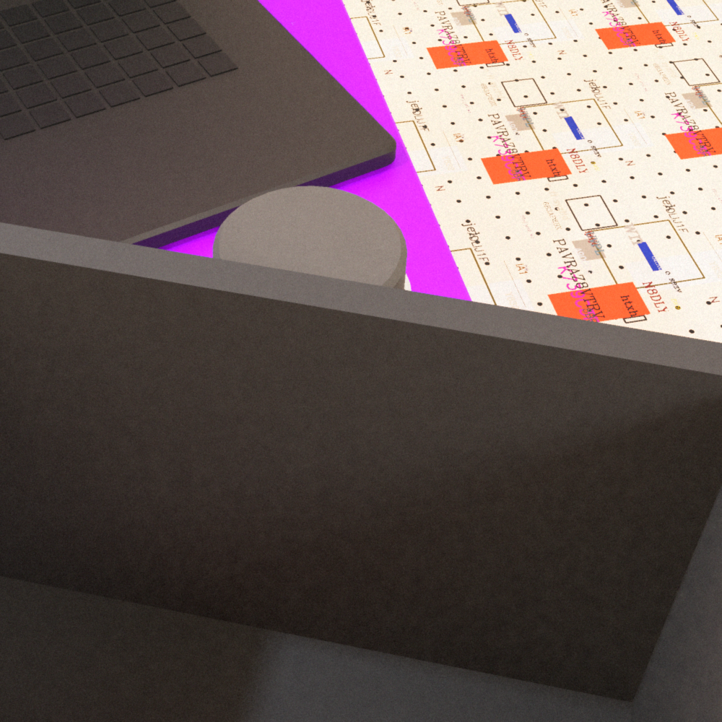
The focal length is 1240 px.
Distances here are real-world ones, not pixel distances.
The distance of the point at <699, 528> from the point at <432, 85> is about 146.5cm.
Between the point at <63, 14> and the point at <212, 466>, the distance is 40.5cm.
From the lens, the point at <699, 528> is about 35.4cm away.
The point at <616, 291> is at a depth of 148.2cm.
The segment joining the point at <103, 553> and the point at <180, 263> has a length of 14.3cm.
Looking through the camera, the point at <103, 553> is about 43.0cm away.
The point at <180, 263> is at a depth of 32.9cm.
